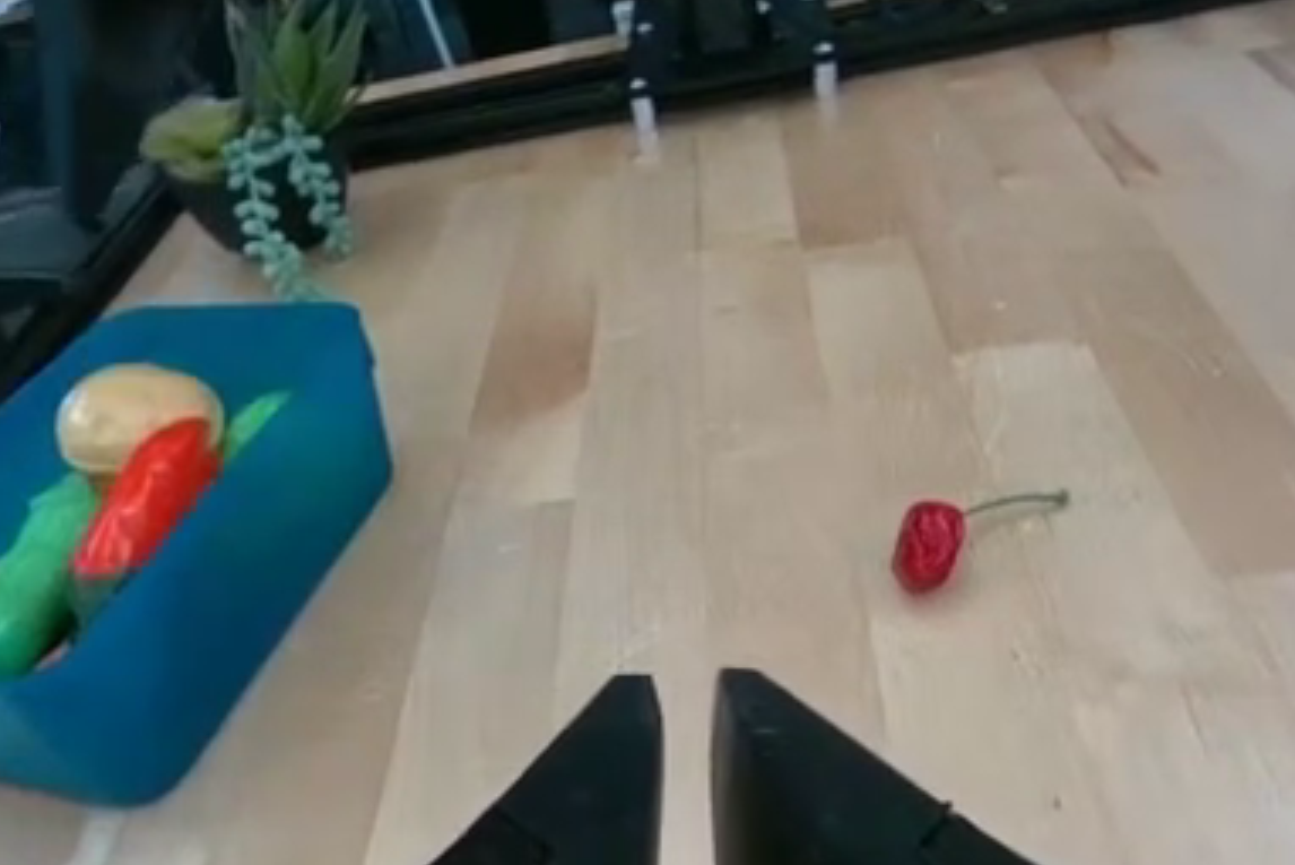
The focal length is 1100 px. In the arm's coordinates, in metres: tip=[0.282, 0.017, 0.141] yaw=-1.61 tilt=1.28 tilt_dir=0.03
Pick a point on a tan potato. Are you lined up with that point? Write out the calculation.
Tan potato: pixel (127, 401)
Going straight down, the gripper lands: below the image
Gap right in the image ≈ -0.186 m
Gap up in the image ≈ 0.247 m
Image right, in the arm's axes = (cos(yaw), sin(yaw)) = (cos(-1.61), sin(-1.61)) = (-0.039, -0.999)
Image up, in the arm's axes = (-sin(yaw), cos(yaw)) = (0.999, -0.039)
Move = gap right × image right + gap up × image up = -0.186 × (-0.039, -0.999) + 0.247 × (0.999, -0.039) = (0.254, 0.176) m
New position = tip + move = (0.282, 0.017) + (0.254, 0.176) = (0.536, 0.193) m
Length of the move = √(0.254² + 0.176²) = 0.309 m
Lined up (within 0.02 m)? 0.309 ≥ 0.02, so no
